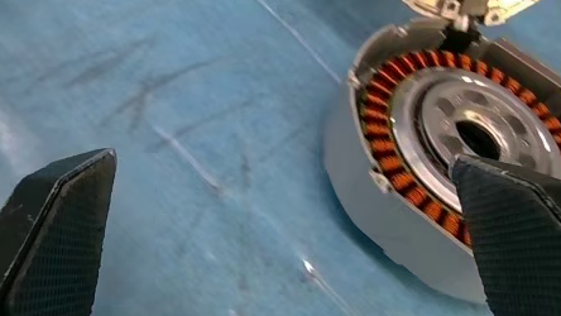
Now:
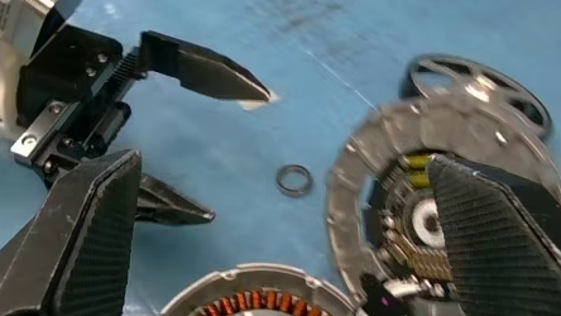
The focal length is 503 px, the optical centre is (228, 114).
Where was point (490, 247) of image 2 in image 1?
on the gripper
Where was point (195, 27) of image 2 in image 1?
out of view
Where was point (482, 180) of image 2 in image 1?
on the gripper
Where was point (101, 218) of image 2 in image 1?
on the gripper
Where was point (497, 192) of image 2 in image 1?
on the gripper
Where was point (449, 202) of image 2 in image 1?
on the gripper
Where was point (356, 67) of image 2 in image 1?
out of view
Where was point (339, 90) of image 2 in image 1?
out of view
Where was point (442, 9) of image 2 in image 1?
out of view
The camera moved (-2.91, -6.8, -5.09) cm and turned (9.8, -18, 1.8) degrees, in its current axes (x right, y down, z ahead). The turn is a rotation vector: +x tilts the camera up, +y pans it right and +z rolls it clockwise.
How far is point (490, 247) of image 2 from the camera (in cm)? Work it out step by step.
Same point in image 1: it moves with the camera, so can't triangulate
Depth by eye ≈ 8.1 cm
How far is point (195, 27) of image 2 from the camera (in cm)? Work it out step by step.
Same point in image 1: out of view, so can't triangulate
Depth by eye ≈ 38.2 cm
